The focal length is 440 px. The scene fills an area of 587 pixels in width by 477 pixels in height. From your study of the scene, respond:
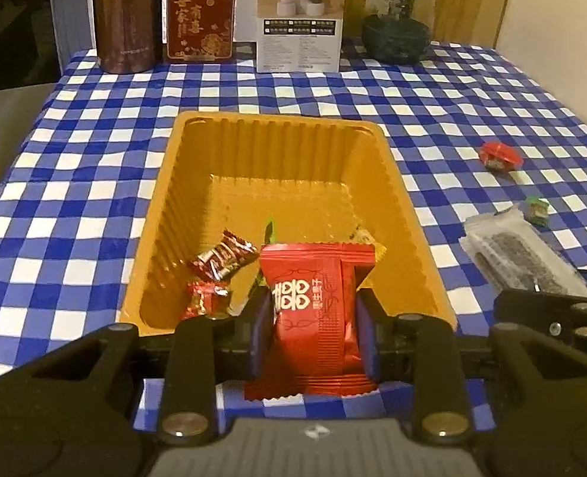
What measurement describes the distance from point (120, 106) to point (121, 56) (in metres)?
0.119

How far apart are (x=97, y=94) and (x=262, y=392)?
572mm

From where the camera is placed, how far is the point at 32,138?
1.588 feet

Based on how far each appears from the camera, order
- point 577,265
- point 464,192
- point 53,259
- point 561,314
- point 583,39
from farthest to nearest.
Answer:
point 583,39 > point 464,192 > point 577,265 > point 53,259 > point 561,314

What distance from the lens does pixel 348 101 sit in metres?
0.609

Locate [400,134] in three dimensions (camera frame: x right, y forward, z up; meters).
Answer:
(0.140, 0.557, 0.135)

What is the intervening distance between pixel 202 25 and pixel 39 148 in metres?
0.317

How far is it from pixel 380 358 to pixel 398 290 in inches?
9.82

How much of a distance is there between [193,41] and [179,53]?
0.030m

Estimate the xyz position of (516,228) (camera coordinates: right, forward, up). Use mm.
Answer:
(103, 188, 3)

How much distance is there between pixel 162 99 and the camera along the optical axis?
57.8 cm

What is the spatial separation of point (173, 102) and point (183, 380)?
560 millimetres

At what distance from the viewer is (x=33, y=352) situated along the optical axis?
294 millimetres

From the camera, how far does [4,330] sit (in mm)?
303

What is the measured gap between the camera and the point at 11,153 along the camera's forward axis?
34.45 inches

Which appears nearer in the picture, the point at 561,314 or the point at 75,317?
the point at 561,314

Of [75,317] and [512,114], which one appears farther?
[512,114]

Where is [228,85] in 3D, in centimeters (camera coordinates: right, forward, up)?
(-9.7, 62.0, 22.2)

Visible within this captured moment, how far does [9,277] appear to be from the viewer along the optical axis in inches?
13.41

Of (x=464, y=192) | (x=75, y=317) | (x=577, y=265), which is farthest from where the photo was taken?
(x=464, y=192)

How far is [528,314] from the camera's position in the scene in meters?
0.155

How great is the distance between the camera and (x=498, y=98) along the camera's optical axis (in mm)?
660
